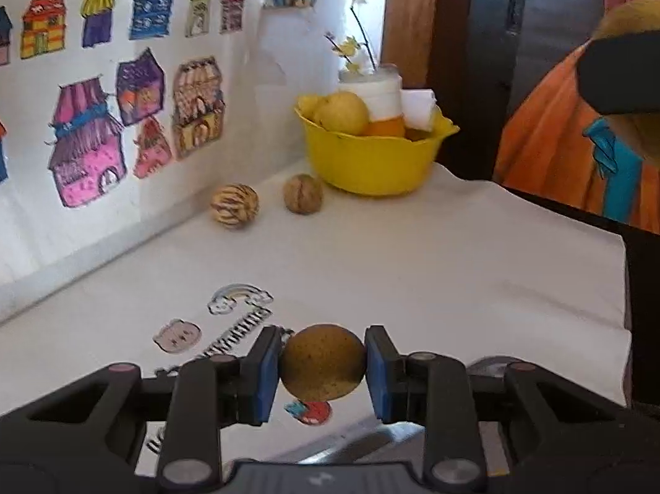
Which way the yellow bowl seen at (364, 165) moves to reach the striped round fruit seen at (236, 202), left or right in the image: left.
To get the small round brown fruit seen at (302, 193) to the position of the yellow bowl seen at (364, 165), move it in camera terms 7.4 cm to the right, 3.4 cm up and 0.9 cm forward.
